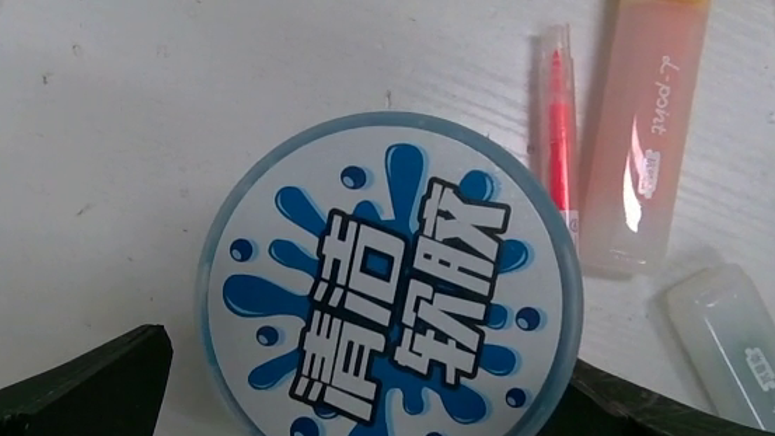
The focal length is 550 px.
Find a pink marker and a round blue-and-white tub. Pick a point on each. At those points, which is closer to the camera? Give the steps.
Pink marker: at (650, 101), depth ≈ 14.7 cm
Round blue-and-white tub: at (391, 304), depth ≈ 8.8 cm
Comparison: 8.8 < 14.7
Answer: round blue-and-white tub
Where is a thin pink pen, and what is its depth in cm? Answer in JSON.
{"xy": [557, 115], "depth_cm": 15.4}
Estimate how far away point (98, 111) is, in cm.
15.4
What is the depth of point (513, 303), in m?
0.089
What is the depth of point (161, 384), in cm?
14.5
